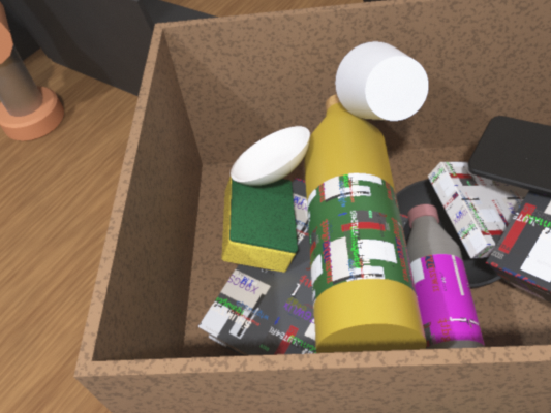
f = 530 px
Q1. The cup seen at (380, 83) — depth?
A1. ~18.2 inches

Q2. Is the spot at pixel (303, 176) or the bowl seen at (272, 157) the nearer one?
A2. the bowl seen at (272, 157)

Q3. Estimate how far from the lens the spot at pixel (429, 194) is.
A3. ~25.2 inches

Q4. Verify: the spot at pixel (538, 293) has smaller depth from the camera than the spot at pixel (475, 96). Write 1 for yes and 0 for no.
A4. 1

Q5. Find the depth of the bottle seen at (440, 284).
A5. ~19.0 inches

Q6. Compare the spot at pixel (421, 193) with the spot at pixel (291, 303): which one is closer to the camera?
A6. the spot at pixel (291, 303)

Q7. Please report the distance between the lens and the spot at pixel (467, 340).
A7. ~17.7 inches

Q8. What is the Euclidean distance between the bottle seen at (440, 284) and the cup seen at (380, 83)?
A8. ~7.4 inches

